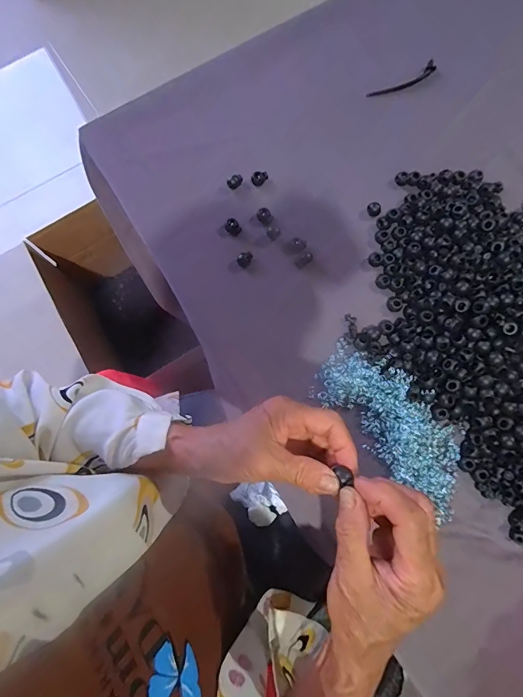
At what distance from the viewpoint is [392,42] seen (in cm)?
49.0

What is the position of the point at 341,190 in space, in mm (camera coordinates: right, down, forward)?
(115, -225, 532)

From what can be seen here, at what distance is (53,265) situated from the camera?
30.18 inches

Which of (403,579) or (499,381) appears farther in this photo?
(499,381)

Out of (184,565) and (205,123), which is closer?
(184,565)

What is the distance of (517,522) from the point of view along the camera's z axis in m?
0.36

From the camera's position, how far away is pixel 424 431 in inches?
14.73

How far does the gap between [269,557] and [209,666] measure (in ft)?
0.73

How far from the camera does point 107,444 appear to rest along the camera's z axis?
0.30 m

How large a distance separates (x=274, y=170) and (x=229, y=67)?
0.414 feet

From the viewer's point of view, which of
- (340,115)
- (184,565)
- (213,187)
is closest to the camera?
(184,565)

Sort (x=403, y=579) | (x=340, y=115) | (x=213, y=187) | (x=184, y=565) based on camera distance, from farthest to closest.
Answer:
(x=340, y=115)
(x=213, y=187)
(x=184, y=565)
(x=403, y=579)

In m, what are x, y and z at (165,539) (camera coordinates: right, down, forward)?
(-0.076, 0.150, 0.292)

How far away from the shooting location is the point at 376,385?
383 mm

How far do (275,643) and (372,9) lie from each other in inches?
28.43

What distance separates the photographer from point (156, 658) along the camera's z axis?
0.744 ft

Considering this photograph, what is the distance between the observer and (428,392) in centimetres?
37.7

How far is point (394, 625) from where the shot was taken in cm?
22.3

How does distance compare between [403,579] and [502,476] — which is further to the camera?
[502,476]

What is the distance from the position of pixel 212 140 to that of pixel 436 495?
1.515 feet

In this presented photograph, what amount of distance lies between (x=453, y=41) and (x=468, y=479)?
1.833ft

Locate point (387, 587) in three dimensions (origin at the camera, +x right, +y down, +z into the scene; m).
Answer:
(0.077, 0.146, 0.227)

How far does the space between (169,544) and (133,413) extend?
0.11m
